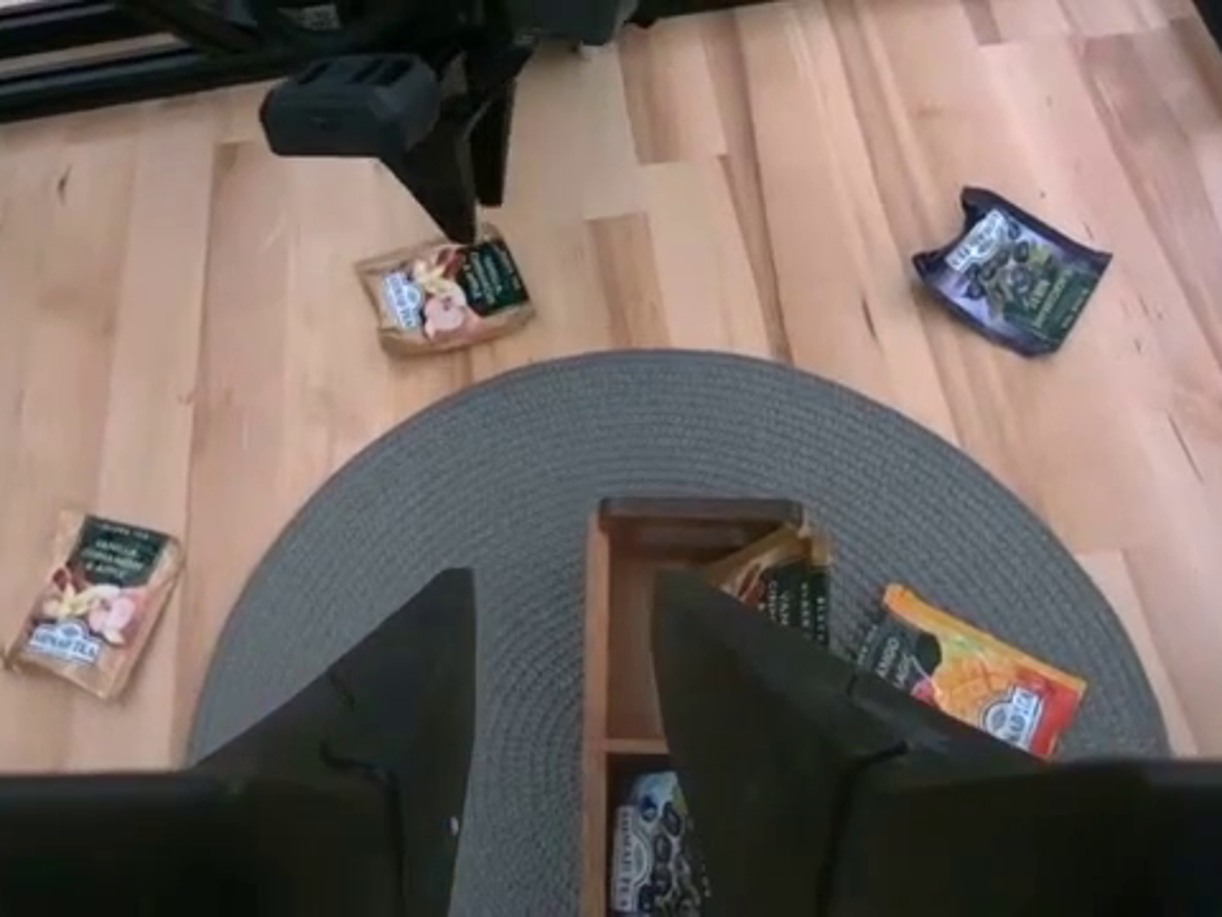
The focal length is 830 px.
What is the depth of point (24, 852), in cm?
3.5
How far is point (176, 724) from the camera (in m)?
0.345
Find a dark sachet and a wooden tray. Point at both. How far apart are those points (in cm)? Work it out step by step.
Dark sachet: pixel (1011, 263), depth ~ 37.0 cm
Wooden tray: pixel (602, 635), depth ~ 28.9 cm
Gap across the image ~ 24.8 cm
Depth gap = 37.0 - 28.9 = 8.1 cm
Total distance = sqrt(gap across the image**2 + depth gap**2) = sqrt(24.8**2 + 8.1**2) = 26.1 cm
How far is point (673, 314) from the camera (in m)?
0.390
